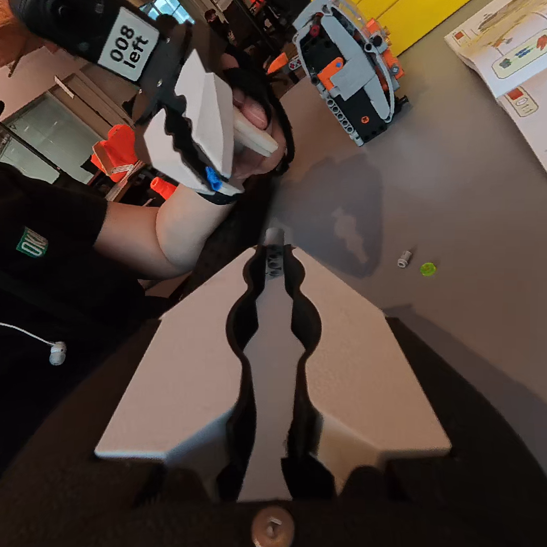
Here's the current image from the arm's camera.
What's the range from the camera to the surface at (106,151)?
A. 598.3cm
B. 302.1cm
B
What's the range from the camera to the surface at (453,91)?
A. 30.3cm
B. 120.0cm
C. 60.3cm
A
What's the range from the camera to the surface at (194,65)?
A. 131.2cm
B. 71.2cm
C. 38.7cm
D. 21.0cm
D
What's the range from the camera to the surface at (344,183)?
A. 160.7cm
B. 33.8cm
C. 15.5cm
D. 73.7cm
B
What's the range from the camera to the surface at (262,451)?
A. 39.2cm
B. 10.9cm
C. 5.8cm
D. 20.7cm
D
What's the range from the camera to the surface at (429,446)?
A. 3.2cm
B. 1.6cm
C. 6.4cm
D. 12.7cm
C
